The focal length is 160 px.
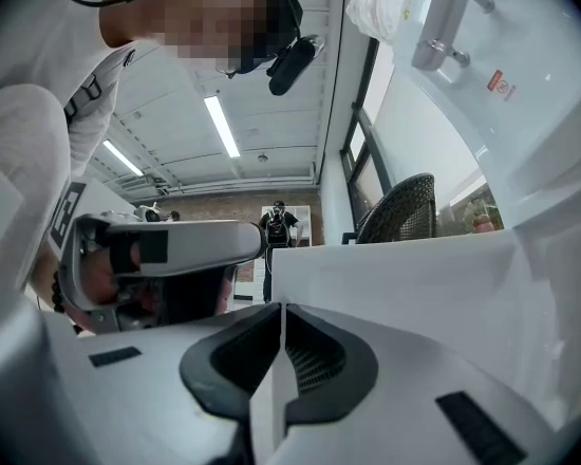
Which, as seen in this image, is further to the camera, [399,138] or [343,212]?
[343,212]

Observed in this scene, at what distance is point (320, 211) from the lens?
11.479ft

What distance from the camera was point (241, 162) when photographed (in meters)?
3.279

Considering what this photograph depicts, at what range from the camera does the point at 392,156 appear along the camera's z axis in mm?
1277

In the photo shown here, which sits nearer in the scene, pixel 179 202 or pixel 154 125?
pixel 154 125

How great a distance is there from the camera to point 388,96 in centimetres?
110.0

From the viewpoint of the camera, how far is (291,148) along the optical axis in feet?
9.668

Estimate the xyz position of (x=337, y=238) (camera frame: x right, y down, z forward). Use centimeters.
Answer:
(69.5, 8.7, 231.2)

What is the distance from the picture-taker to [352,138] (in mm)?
2285

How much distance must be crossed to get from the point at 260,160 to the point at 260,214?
1.233m

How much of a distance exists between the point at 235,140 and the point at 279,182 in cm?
137.1

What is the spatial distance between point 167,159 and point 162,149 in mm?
314

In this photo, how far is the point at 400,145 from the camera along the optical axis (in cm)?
112.0

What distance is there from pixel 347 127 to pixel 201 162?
3.061 m

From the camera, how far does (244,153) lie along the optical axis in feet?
9.987

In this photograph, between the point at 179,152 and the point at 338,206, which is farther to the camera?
the point at 179,152

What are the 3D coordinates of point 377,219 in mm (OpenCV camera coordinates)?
(186, -28, 316)
